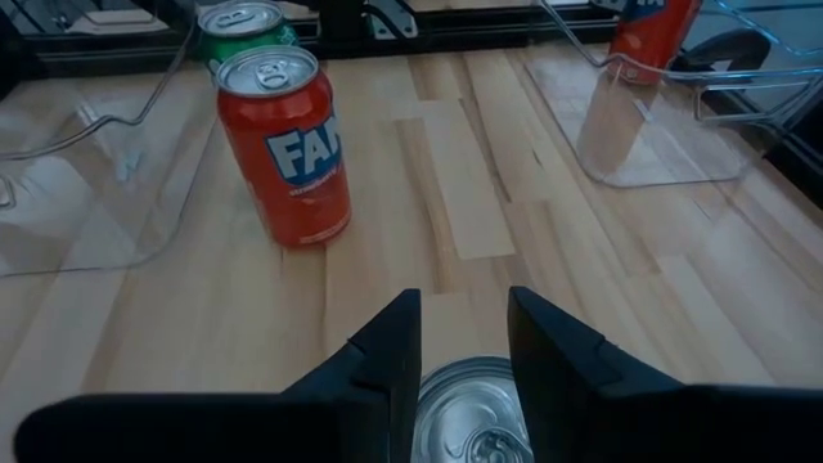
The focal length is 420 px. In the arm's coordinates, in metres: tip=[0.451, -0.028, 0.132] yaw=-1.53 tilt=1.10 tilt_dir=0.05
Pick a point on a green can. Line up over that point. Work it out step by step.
Green can: at (241, 25)
Spot straight below the gripper: (440, 454)
Offset right in the image ~ -0.121 m
Offset up in the image ~ 0.217 m
Image right, in the arm's axes = (cos(yaw), sin(yaw)) = (cos(-1.53), sin(-1.53)) = (0.041, -0.999)
Image up, in the arm's axes = (-sin(yaw), cos(yaw)) = (0.999, 0.041)
Move = offset right * image right + offset up * image up = -0.121 * (0.041, -0.999) + 0.217 * (0.999, 0.041) = (0.212, 0.130) m
Target = tip + move = (0.451, -0.028) + (0.212, 0.130) = (0.663, 0.102) m
Distance to move = sqrt(0.212**2 + 0.130**2) = 0.249 m
Lined up to begin with (within 0.02 m)? 0.249 >= 0.02, so no
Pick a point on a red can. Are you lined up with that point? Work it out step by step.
Red can: at (275, 109)
Spot straight below the gripper: (440, 454)
Offset right in the image ~ -0.083 m
Offset up in the image ~ 0.133 m
Image right, in the arm's axes = (cos(yaw), sin(yaw)) = (cos(-1.53), sin(-1.53)) = (0.041, -0.999)
Image up, in the arm's axes = (-sin(yaw), cos(yaw)) = (0.999, 0.041)
Move = offset right * image right + offset up * image up = -0.083 * (0.041, -0.999) + 0.133 * (0.999, 0.041) = (0.129, 0.088) m
Target = tip + move = (0.451, -0.028) + (0.129, 0.088) = (0.580, 0.060) m
Distance to move = sqrt(0.129**2 + 0.088**2) = 0.156 m
Lined up (within 0.02 m)? 0.156 >= 0.02, so no
